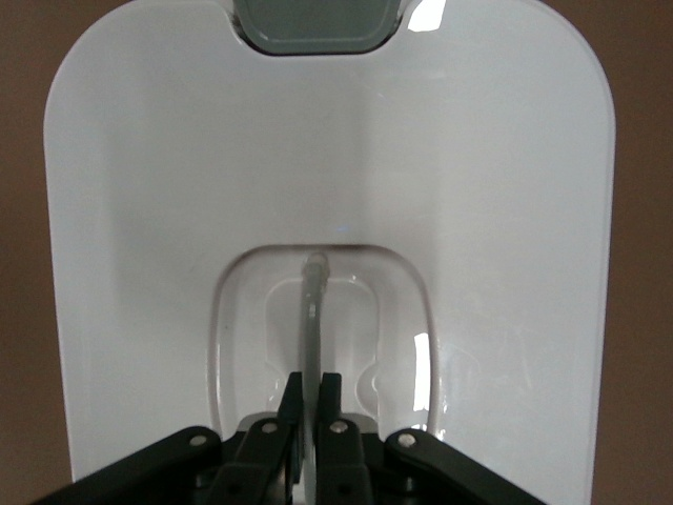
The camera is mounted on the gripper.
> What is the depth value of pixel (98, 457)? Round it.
18 cm.
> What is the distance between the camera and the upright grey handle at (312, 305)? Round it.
16 cm.
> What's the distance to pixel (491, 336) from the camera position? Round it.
17 cm.
